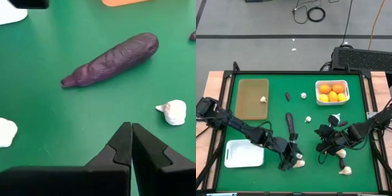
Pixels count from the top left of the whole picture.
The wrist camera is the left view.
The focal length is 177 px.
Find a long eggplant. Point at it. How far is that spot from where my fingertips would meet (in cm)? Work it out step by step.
Where the fingertips would meet: at (133, 128), depth ≈ 10.9 cm
Long eggplant: at (112, 59), depth ≈ 24.8 cm
Forward = object depth - fingertip depth = 24.8 - 10.9 = 13.9 cm
Right of the fingertips ≈ -1.6 cm
Down from the fingertips ≈ -7.4 cm
Straight-line distance = sqrt(forward^2 + right^2 + down^2) = sqrt(13.9^2 + (-1.6)^2 + (-7.4)^2) = 15.8 cm
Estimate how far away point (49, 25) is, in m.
0.32
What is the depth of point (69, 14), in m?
0.33
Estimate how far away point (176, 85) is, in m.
0.28
